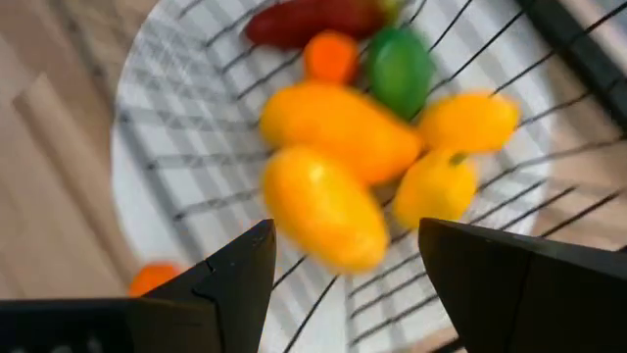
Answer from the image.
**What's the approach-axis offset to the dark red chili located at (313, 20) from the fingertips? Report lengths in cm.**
17.1 centimeters

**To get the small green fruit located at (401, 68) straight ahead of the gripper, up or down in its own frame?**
up

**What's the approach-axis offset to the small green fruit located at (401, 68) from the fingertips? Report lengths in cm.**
12.9 centimeters

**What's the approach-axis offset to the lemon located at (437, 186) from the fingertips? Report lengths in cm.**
8.5 centimeters

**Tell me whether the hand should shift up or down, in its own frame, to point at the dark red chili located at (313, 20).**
up

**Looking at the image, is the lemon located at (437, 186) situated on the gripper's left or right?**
right

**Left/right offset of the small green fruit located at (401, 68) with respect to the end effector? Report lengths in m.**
right by 0.044 meters

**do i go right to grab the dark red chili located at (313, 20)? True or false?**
false

